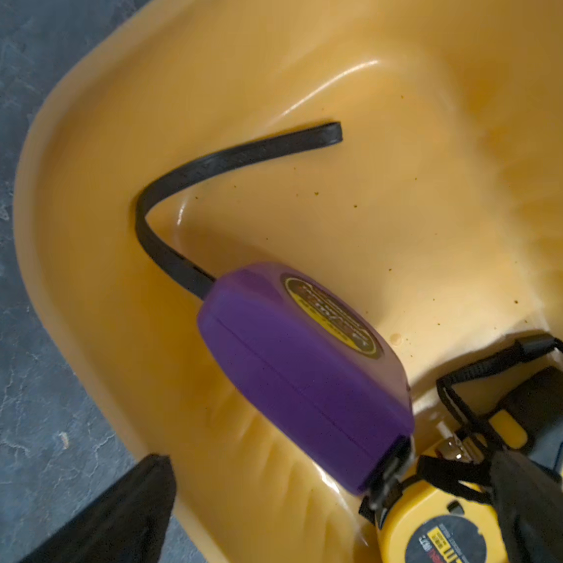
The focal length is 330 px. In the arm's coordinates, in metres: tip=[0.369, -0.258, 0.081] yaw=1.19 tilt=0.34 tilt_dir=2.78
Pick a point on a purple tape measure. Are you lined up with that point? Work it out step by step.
Purple tape measure: pixel (304, 380)
Spot straight below the gripper: (324, 382)
Error right in the picture ≈ -0.006 m
Error up in the picture ≈ 0.028 m
Picture right, in the arm's axes = (cos(yaw), sin(yaw)) = (cos(1.19), sin(1.19)) = (0.372, 0.928)
Picture up, in the arm's axes = (-sin(yaw), cos(yaw)) = (-0.928, 0.372)
Move = error right × picture right + error up × picture up = -0.006 × (0.372, 0.928) + 0.028 × (-0.928, 0.372) = (-0.028, 0.005) m
Goal = tip + move = (0.369, -0.258) + (-0.028, 0.005) = (0.341, -0.253) m
Distance to move = √((-0.028)² + 0.005²) = 0.028 m
Lined up (within 0.02 m)? 0.028 ≥ 0.02, so no
